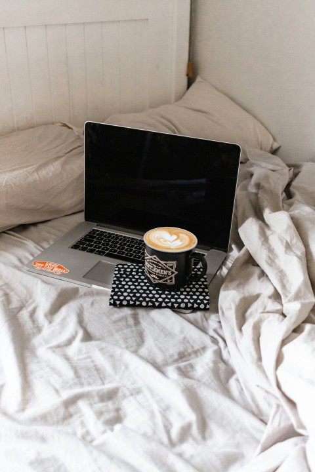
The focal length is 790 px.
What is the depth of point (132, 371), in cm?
122.1
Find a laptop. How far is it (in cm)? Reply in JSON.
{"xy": [144, 200], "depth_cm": 155.4}
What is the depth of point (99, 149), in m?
1.57
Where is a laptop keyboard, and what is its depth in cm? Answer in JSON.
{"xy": [111, 246], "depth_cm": 152.6}
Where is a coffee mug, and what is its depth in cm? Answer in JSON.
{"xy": [171, 257], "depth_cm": 135.0}
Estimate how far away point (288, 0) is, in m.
1.79
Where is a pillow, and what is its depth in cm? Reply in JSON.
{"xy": [203, 120], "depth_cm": 186.8}
